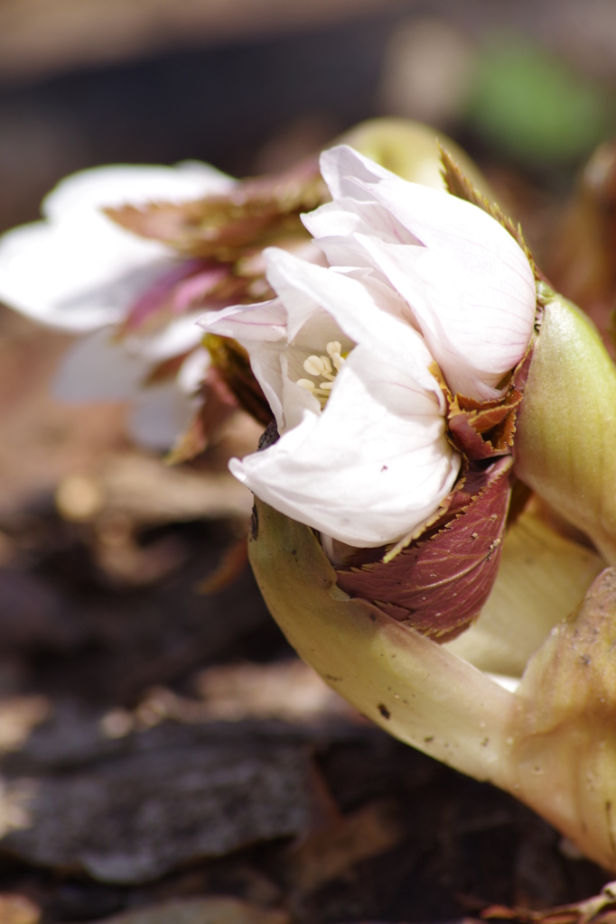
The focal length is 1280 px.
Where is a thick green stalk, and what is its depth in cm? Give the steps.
Location: (379, 655)
Edge pixels: (248, 541), (507, 771)
Apparent size = √((507 − 248)² + (771 − 541)²) = 346 px
Real size ≈ 4.6 cm
Distance = focal length × real size ÷ apparent size = 1280 × 4.6 ÷ 346 = 17.0 cm
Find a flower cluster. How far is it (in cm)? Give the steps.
Location: (378, 351)
Edge pixels: (322, 531), (428, 190)
Apparent size = √((428 − 322)² + (531 − 190)²) = 357 px
Real size ≈ 4.4 cm
Distance = focal length × real size ÷ apparent size = 1280 × 4.4 ÷ 357 = 15.8 cm
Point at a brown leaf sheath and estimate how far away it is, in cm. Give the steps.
Location: (232, 215)
Edge pixels: (121, 226), (326, 196)
Apparent size = √((326 − 121)² + (226 − 196)²) = 207 px
Real size ≈ 3.5 cm
Distance = focal length × real size ÷ apparent size = 1280 × 3.5 ÷ 207 = 21.6 cm
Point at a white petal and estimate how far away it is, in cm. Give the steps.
Location: (445, 272)
Edge pixels: (341, 148), (517, 360)
Apparent size = √((517 − 341)² + (360 − 148)²) = 276 px
Real size ≈ 3.4 cm
Distance = focal length × real size ÷ apparent size = 1280 × 3.4 ÷ 276 = 15.8 cm
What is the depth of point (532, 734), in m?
0.176
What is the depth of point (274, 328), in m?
0.162
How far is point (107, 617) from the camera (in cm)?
29.1
